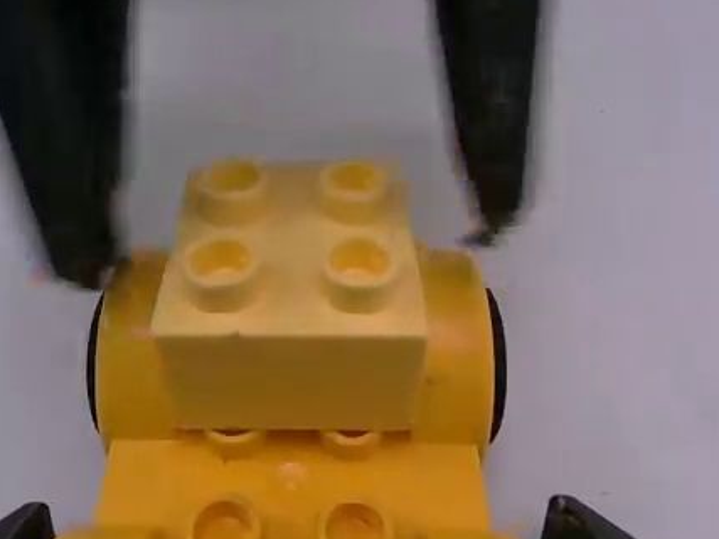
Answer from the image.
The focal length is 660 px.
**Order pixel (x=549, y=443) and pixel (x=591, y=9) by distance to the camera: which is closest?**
Pixel (x=549, y=443).

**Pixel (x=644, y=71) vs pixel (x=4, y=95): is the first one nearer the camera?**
No.

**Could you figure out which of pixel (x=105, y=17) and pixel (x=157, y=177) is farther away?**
Pixel (x=157, y=177).

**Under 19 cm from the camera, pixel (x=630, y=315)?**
Yes.

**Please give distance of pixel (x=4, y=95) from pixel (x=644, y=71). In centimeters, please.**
18.2 cm.

